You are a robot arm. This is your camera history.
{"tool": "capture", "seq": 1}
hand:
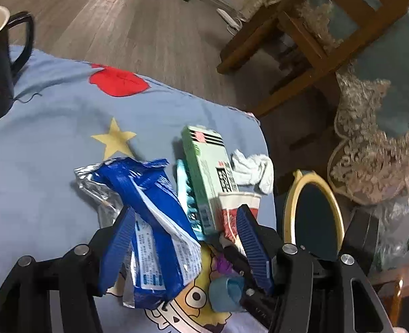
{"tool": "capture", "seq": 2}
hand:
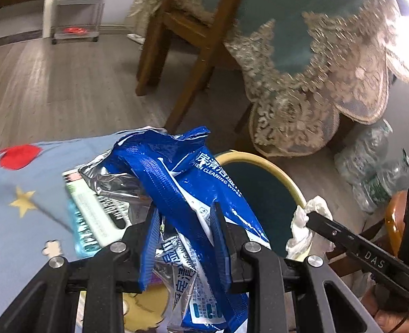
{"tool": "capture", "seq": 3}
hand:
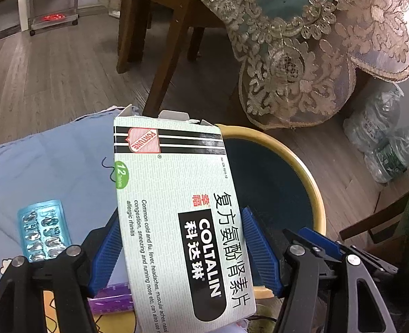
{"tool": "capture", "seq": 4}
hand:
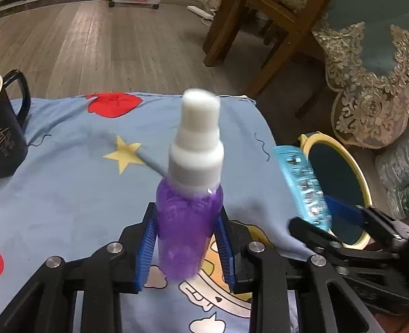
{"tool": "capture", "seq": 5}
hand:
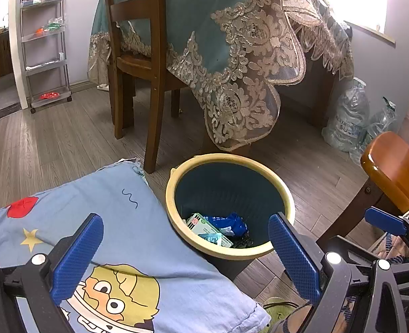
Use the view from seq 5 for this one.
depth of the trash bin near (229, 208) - 56.5 cm.
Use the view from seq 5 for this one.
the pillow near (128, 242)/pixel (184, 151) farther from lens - Pixel (184, 151).
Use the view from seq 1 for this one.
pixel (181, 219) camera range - 19.9 cm.
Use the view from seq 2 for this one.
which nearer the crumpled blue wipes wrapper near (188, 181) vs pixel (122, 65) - The crumpled blue wipes wrapper near (188, 181).
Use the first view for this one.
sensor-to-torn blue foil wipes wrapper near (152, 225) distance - 17.6 cm.
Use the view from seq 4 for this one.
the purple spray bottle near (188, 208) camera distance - 9.7 cm.
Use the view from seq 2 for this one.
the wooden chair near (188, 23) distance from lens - 53.2 cm.
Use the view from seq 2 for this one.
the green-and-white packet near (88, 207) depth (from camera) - 23.9 cm.
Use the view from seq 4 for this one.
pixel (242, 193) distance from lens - 28.9 cm.
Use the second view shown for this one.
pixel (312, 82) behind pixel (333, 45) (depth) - 5.6 cm.
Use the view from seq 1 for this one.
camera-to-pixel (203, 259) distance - 23.1 cm.
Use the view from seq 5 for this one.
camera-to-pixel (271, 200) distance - 45.9 cm.
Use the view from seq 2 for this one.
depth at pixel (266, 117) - 41.0 cm.
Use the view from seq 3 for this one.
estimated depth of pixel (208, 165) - 11.9 cm.
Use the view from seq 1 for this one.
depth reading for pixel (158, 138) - 25.4 cm.
